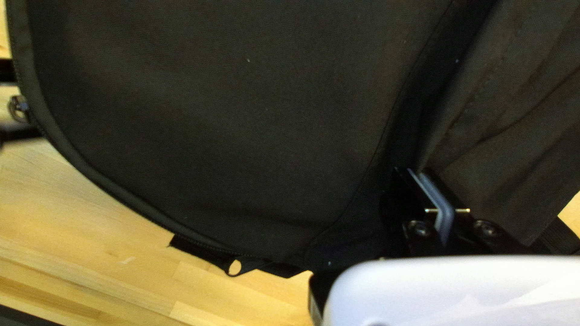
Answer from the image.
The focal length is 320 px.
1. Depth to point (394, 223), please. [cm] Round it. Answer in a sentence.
From where the picture was taken, point (394, 223) is about 13cm away.
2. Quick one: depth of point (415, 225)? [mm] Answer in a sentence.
The camera is separated from point (415, 225) by 116mm.
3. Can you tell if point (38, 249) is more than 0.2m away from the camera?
yes
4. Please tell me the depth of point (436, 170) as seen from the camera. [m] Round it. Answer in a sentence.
Point (436, 170) has a depth from the camera of 0.16m.
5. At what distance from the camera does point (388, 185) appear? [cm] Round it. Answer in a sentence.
The distance between the lens and point (388, 185) is 17cm.
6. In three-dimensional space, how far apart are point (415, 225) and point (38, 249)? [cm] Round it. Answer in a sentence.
A straight line from point (415, 225) to point (38, 249) would be 41cm long.
